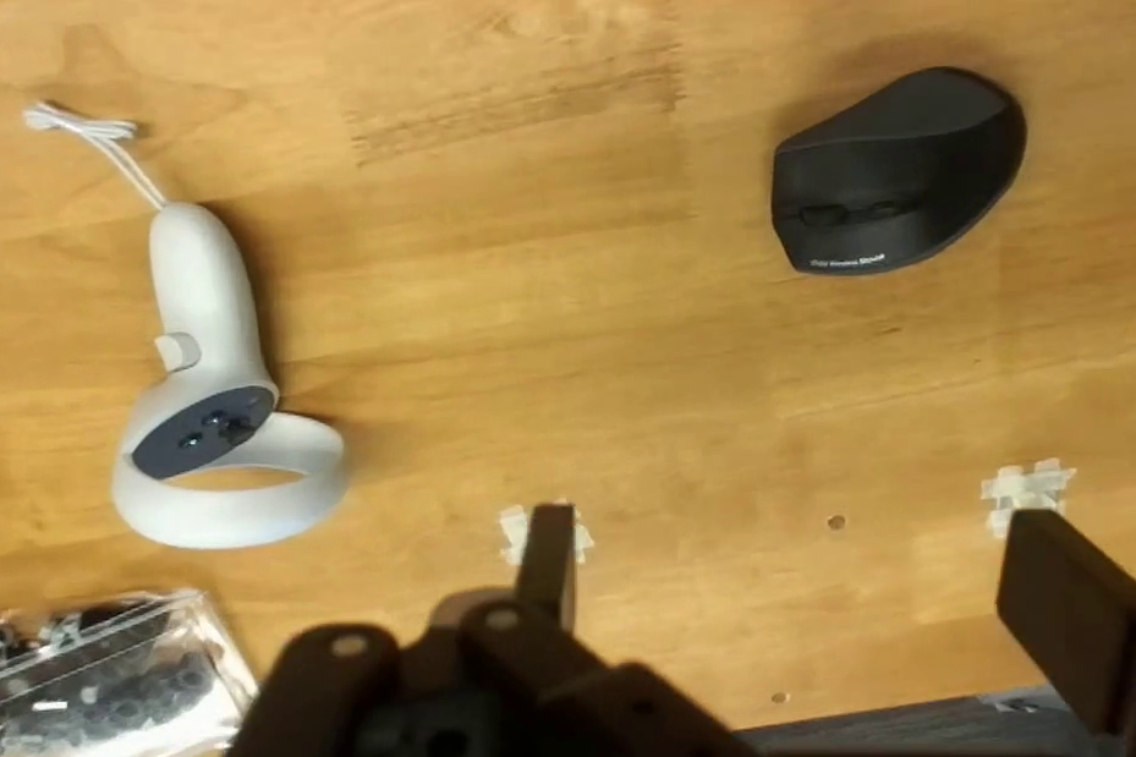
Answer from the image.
**Question:** Is the breadth of the mouse at (894, 173) smaller than 40 millimetres?
**Answer:** Nope.

**Question:** Let me know the depth of the mouse at (894, 173). Use millimetres. Just the number.
**Answer:** 347

